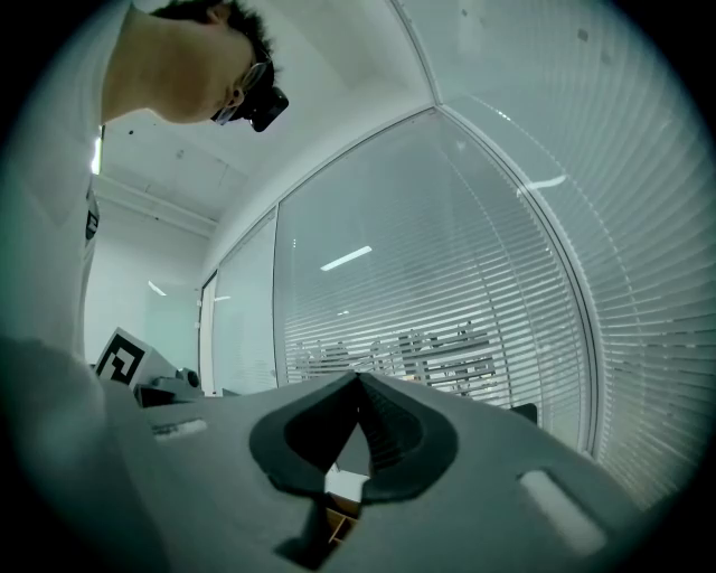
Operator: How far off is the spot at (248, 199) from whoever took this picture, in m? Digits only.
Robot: 1.49
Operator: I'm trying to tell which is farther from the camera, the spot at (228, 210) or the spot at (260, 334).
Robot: spot at (228, 210)
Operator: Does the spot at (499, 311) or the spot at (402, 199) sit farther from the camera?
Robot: spot at (402, 199)
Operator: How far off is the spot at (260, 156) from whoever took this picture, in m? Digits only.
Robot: 1.57
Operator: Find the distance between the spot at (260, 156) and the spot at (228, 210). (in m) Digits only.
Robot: 0.85
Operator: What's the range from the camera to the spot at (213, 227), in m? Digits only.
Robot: 2.13
